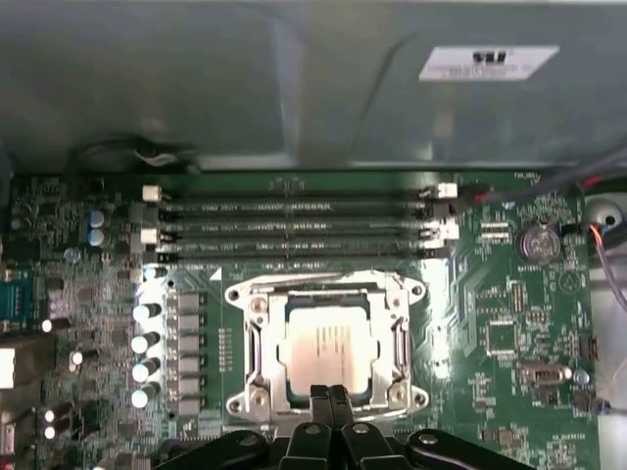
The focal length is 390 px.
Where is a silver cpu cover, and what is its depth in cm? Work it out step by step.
Position in the image: (327, 328)
Opposite edges: (245, 350), (409, 343)
Size in pixels = √((409 - 245)² + (350 - 343)²) = 164 px
Actual size ≈ 8.2 cm
Distance = focal length × actual size / size in pixels = 390 × 8.2 / 164 = 19.5 cm
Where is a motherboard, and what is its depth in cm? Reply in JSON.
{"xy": [177, 307], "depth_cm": 19.5}
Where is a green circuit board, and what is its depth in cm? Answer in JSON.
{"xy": [495, 310], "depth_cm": 20.3}
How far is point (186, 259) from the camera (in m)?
0.196
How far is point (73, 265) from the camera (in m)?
0.195
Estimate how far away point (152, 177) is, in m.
0.200
